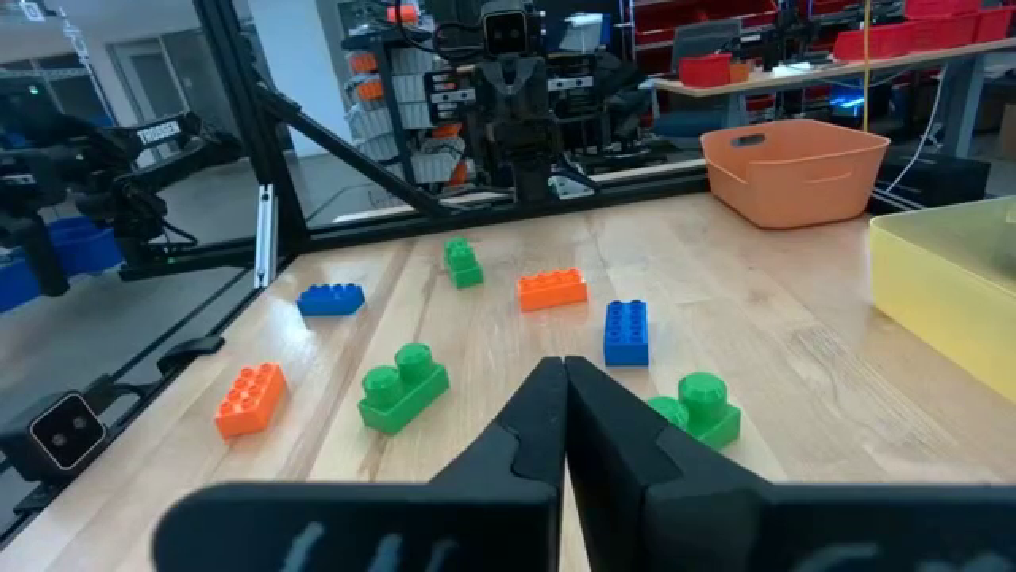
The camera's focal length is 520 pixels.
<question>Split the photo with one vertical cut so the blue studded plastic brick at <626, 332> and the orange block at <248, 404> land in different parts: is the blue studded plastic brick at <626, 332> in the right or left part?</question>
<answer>right</answer>
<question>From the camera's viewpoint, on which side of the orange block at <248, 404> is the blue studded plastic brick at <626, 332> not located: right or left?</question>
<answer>left</answer>
